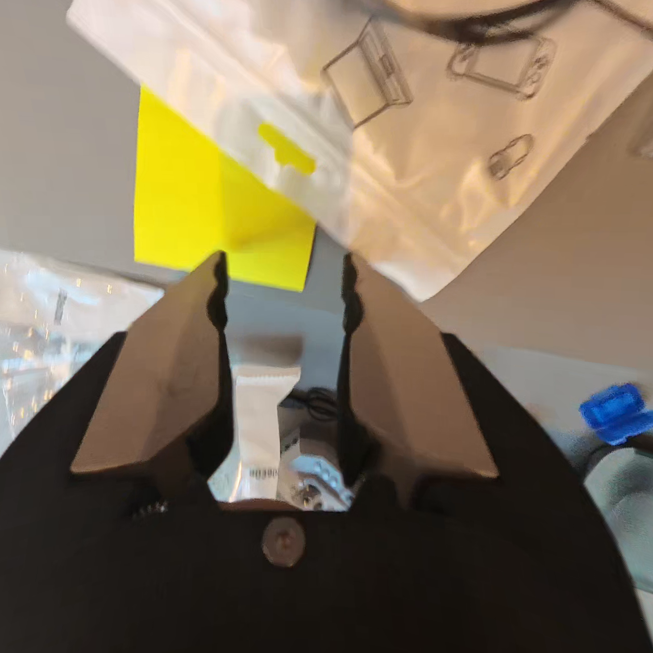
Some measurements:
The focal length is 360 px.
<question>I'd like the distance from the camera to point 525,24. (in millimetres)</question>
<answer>104 mm.</answer>
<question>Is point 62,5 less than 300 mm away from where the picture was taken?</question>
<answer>yep</answer>
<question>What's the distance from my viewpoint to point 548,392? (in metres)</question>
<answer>I'd estimate 0.275 m.</answer>
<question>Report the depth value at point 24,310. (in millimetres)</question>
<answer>It's about 209 mm away.</answer>
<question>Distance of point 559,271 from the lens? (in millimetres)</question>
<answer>158 mm, roughly.</answer>
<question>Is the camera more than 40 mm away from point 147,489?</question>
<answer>yep</answer>
